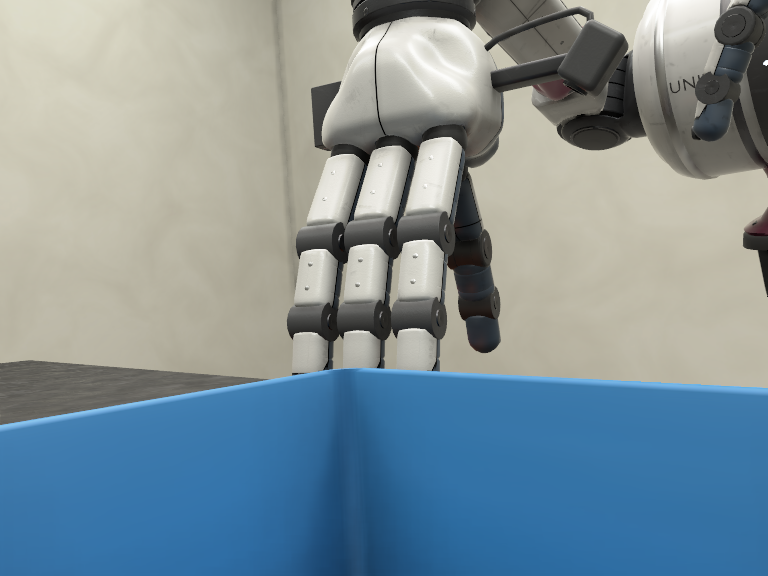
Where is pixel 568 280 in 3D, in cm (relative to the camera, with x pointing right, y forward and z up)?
(79.4, 280.5, 3.2)

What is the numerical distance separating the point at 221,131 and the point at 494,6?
3448 millimetres

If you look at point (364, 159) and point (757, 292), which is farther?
point (757, 292)

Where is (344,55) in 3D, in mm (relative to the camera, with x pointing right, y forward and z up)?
(-227, 3753, 1339)

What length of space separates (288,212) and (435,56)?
12.991ft

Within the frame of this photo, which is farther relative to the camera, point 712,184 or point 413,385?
point 712,184

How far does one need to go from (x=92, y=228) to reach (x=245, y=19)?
1.66 meters

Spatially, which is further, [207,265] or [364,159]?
[207,265]

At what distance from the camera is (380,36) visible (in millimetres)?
287

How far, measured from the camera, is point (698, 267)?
242.6cm

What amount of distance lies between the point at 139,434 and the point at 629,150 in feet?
8.88

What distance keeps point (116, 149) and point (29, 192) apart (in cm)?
50.0

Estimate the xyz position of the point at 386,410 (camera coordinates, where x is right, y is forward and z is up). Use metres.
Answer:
(0.001, 0.199, -0.037)

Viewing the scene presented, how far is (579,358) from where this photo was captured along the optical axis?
2.78m

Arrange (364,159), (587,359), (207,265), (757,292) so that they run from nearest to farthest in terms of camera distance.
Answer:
(364,159) < (757,292) < (587,359) < (207,265)

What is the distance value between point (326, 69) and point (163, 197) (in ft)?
3.99

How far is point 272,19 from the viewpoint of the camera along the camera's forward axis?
4163 mm

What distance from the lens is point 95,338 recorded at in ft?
10.76

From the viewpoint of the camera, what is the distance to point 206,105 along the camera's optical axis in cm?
379.5

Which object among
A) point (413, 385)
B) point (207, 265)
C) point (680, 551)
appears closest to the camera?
point (680, 551)

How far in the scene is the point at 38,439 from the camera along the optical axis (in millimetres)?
147

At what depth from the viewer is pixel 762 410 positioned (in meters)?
0.13

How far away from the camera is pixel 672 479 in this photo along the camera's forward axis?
138 mm
